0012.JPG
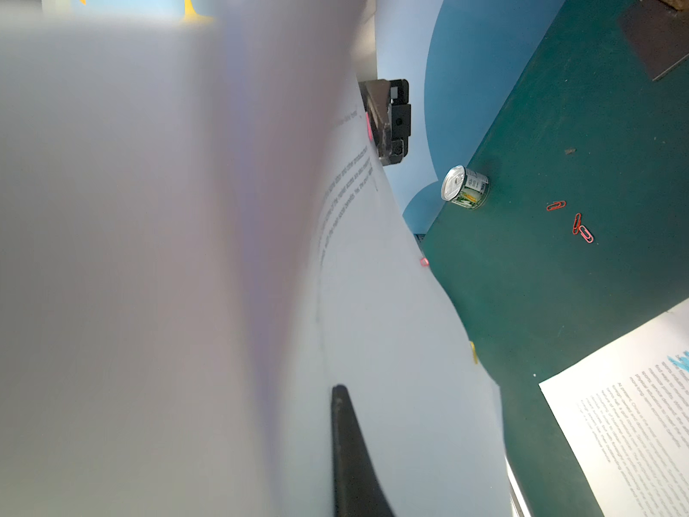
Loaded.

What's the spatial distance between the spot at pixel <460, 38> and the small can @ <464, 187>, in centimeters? 29.9
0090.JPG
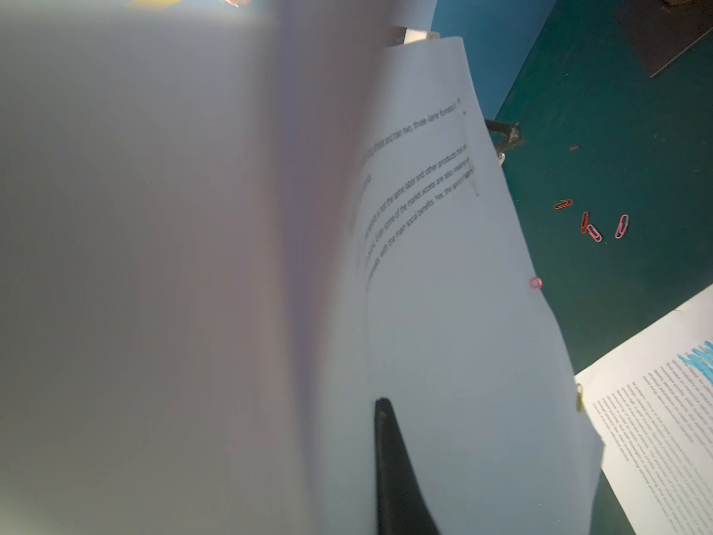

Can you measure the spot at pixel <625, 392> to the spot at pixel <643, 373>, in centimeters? 2.8
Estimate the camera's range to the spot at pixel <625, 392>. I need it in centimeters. 32.9
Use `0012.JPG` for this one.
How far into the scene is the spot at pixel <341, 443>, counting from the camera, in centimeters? 7.3
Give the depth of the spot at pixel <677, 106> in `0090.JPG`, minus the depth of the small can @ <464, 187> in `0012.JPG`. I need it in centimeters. -28.8
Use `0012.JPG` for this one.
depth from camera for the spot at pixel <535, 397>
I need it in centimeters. 42.4
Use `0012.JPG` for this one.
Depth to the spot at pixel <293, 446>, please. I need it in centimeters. 6.5
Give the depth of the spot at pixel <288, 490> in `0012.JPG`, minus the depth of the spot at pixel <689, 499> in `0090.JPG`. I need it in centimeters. -21.0
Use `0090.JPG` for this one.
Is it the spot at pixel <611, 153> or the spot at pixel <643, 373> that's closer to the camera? spot at pixel <643, 373>
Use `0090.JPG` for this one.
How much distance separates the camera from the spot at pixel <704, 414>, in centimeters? 26.8
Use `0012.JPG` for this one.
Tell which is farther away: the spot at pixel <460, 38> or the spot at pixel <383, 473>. spot at pixel <460, 38>
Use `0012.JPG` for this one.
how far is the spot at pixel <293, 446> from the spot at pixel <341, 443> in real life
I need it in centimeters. 1.4
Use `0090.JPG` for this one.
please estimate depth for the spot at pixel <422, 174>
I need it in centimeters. 12.1
